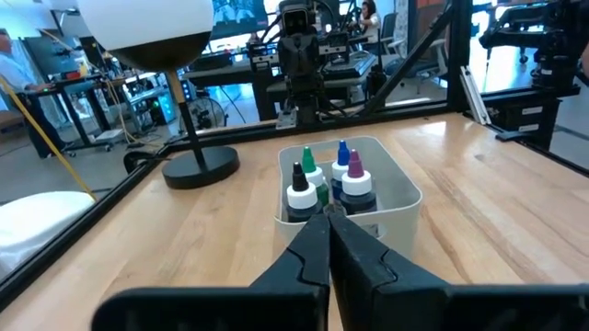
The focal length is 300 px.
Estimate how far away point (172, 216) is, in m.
0.48
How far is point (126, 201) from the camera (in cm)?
55.5
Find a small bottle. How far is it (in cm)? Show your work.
Pixel: (304, 207)
Opposite edges: (286, 192), (316, 192)
Span in pixels = 316 - 286 = 30 px
Actual span ~ 2.7 cm
Distance = focal length * actual span / span in pixels = 300 * 2.7 / 30 = 27.0 cm
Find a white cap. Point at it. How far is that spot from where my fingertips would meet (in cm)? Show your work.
Where the fingertips would meet: at (324, 221), depth ~ 11.0 cm
White cap: at (356, 187), depth ~ 27.7 cm
Forward = object depth - fingertip depth = 27.7 - 11.0 = 16.7 cm
Right of the fingertips ~ 4.5 cm
Down from the fingertips ~ -0.2 cm
Distance = sqrt(forward**2 + right**2 + down**2) = sqrt(16.7**2 + 4.5**2 + (-0.2)**2) = 17.3 cm
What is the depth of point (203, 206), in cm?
49.1
